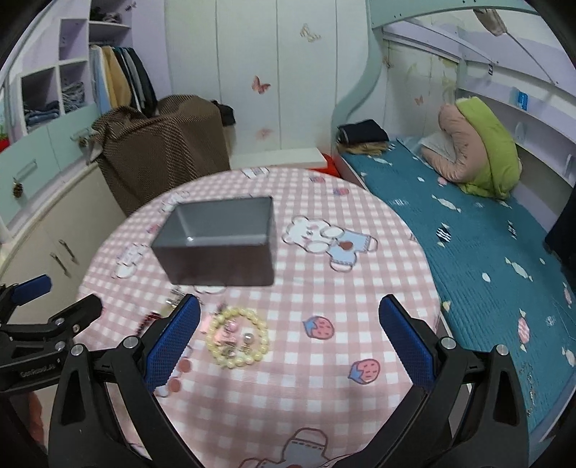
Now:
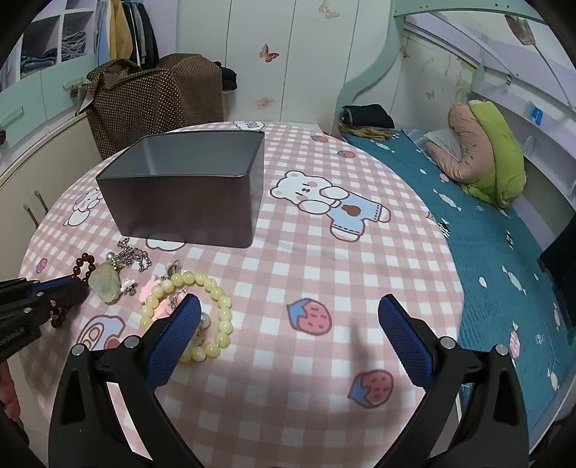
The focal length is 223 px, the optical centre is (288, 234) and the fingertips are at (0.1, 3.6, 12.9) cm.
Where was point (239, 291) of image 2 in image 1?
[270, 316]
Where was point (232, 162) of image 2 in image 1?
[251, 224]
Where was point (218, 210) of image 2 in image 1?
[249, 264]
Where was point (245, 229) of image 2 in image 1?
[269, 273]
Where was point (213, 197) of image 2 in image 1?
[245, 256]
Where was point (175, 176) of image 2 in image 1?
[213, 245]
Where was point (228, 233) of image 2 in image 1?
[257, 277]
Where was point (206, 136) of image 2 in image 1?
[228, 205]
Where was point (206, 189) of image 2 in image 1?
[240, 252]
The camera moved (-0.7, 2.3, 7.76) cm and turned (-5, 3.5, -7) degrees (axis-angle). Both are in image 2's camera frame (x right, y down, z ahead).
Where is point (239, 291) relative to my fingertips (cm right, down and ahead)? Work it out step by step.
Same point in image 1: (270, 316)
Lens distortion: small
With the camera's turn undone = (270, 316) rotated by (5, -3.5, 7) degrees = (248, 292)
Shift in x = 248 - 239 = 9 px, too small to triangulate
Depth: about 15.5 cm
Right of the camera: about -3.5 cm
Down from the camera: about 4.1 cm
From the fingertips = (right, down, depth) - fingertips = (-3.5, 4.1, 15.5) - (0.1, 3.6, 12.9) = (-3.6, 0.5, 2.6) cm
Would closing now pinch that exact spot? no
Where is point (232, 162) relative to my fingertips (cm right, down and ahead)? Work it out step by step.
Same point in image 1: (251, 224)
Lens distortion: too large to triangulate
Depth: about 15.0 cm
Right of the camera: about -4.0 cm
Down from the camera: about -5.1 cm
From the fingertips = (right, down, depth) - fingertips = (-4.0, -5.1, 15.0) - (0.1, 3.6, 12.9) = (-4.1, -8.7, 2.1) cm
Would closing now pinch that exact spot? no
